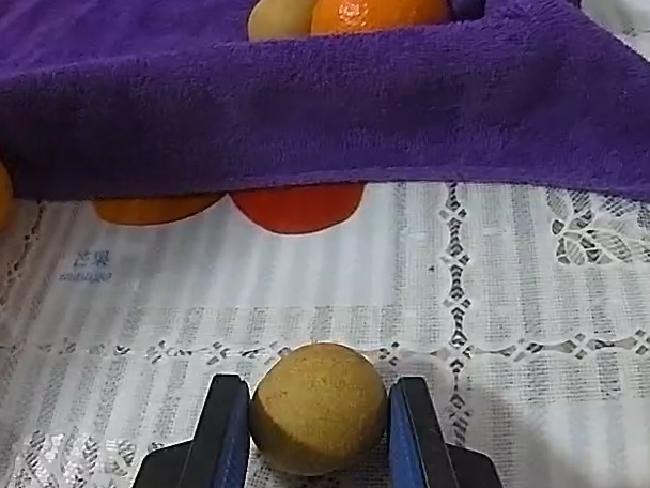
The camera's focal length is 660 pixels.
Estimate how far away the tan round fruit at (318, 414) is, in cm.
11.8
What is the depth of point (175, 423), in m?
0.137
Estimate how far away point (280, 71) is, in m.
0.158
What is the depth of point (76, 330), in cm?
15.9
